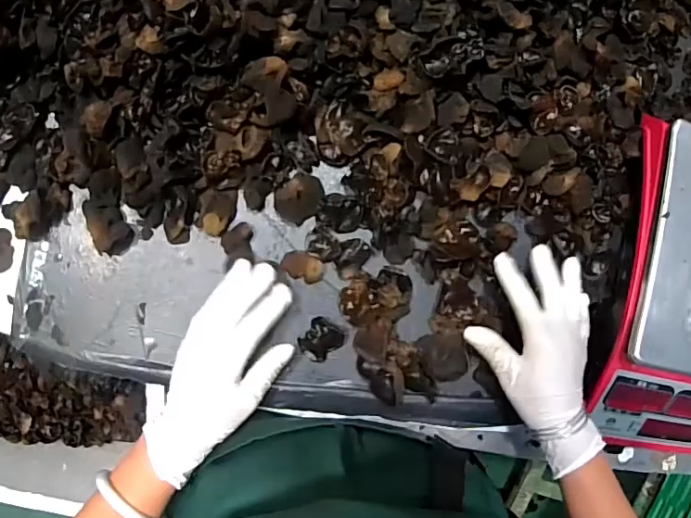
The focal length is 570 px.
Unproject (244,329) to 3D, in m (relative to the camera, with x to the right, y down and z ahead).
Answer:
(-0.081, 0.056, 0.451)

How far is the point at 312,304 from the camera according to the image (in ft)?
1.645

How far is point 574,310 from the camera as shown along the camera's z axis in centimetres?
47.1

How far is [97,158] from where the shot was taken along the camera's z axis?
460 mm

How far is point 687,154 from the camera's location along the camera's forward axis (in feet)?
1.416

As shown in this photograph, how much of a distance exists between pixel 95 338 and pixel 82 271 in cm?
6.1

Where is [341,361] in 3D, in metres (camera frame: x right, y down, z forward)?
(-0.004, 0.091, 0.504)

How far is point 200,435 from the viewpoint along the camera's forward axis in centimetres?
42.8

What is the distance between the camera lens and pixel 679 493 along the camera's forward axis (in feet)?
2.409

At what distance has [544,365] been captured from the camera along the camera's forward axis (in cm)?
44.2

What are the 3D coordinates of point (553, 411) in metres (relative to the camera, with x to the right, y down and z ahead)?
(0.167, 0.124, 0.432)

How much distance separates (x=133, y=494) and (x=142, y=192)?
0.815 ft

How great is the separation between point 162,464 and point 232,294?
0.151 meters

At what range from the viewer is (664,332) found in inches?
16.69

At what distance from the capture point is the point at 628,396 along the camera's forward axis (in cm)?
46.9
